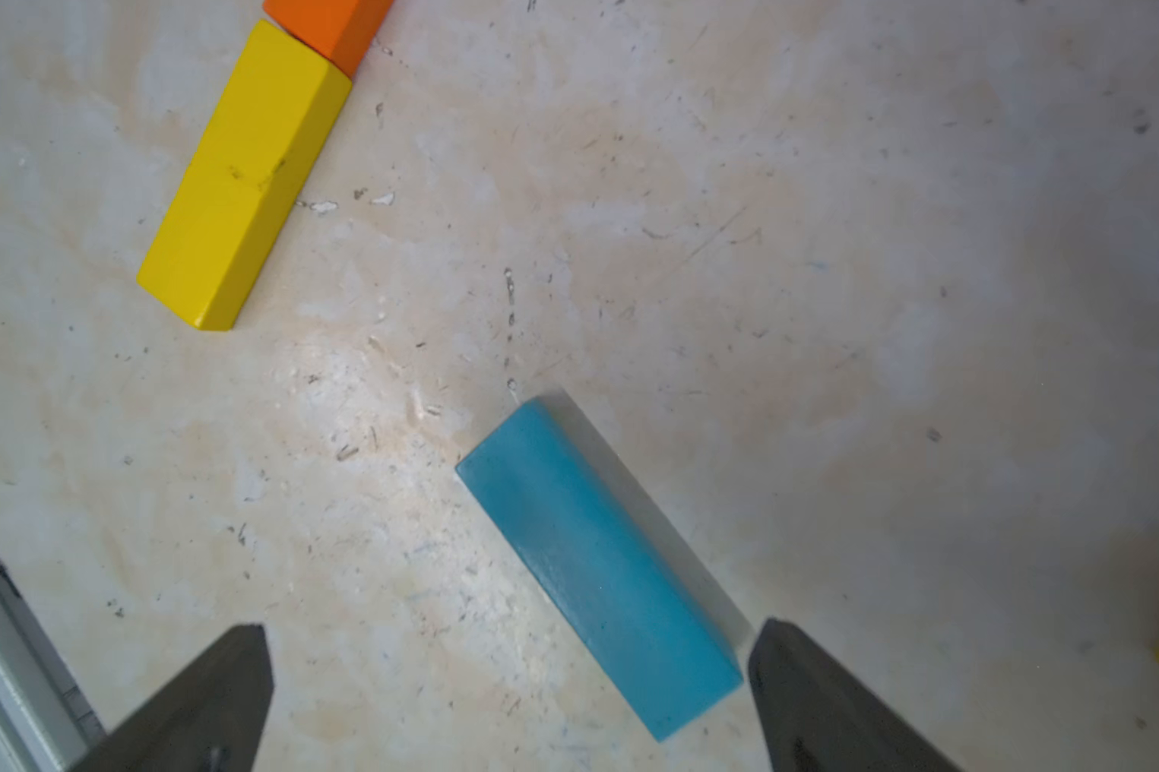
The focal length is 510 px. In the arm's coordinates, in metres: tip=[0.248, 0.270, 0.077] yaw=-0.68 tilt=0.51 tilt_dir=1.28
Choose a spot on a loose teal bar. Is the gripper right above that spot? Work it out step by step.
Loose teal bar: at (596, 563)
Spot straight below the gripper: (554, 542)
Gap right in the image ≈ 0.011 m
Gap up in the image ≈ -0.004 m
Image right, in the arm's axes = (cos(yaw), sin(yaw)) = (cos(-0.68), sin(-0.68)) = (0.778, -0.629)
Image up, in the arm's axes = (-sin(yaw), cos(yaw)) = (0.629, 0.778)
Move = gap right · image right + gap up · image up = 0.011 · (0.778, -0.629) + (-0.004) · (0.629, 0.778) = (0.006, -0.010) m
New position = tip + move = (0.248, 0.270) + (0.006, -0.010) = (0.254, 0.260) m
Distance to move = √(0.006² + (-0.010)²) = 0.012 m
Lined up (within 0.02 m)? 0.012 < 0.02, so yes
